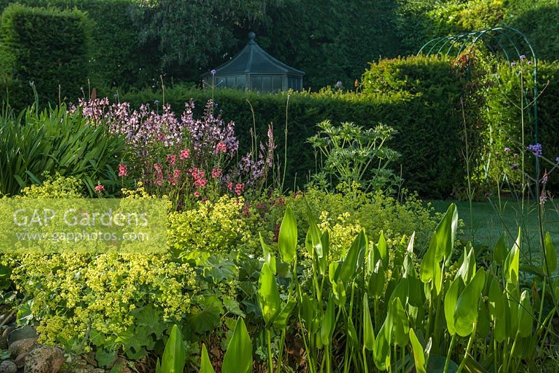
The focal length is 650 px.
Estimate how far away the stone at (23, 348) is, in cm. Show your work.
Edge pixels: (9, 352), (36, 338)
True span ≈ 12.0 cm
Span in pixels = √((36 - 9)² + (352 - 338)²) = 30 px
Distance from the camera = focal length · true span / span in pixels = 650 · 12.0 / 30 = 260.0 cm
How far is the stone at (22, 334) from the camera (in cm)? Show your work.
Edge pixels: (7, 337), (36, 331)
True span ≈ 12.2 cm
Span in pixels = √((36 - 7)² + (337 - 331)²) = 30 px
Distance from the camera = focal length · true span / span in pixels = 650 · 12.2 / 30 = 264.3 cm
